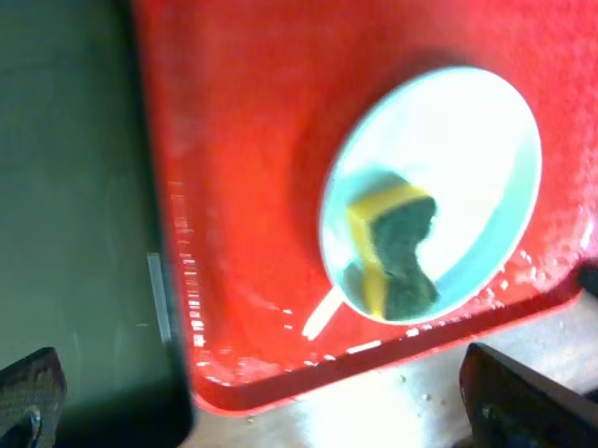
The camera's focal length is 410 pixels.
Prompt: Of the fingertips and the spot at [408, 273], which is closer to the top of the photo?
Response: The spot at [408, 273].

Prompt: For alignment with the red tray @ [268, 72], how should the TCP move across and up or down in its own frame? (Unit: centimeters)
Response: 0.2 cm to the right, 4.9 cm up.

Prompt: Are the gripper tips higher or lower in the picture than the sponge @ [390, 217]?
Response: Lower.

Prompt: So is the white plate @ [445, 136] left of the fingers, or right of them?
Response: Right.

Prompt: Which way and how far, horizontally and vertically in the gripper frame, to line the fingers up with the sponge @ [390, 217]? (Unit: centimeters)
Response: 8.2 cm to the right, 4.0 cm down.

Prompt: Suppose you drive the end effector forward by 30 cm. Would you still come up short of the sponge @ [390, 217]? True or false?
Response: False.

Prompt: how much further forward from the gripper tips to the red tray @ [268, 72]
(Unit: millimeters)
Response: 174 mm.

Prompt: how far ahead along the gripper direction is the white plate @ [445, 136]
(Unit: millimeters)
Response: 215 mm.

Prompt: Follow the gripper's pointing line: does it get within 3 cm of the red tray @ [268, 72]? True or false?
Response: False.

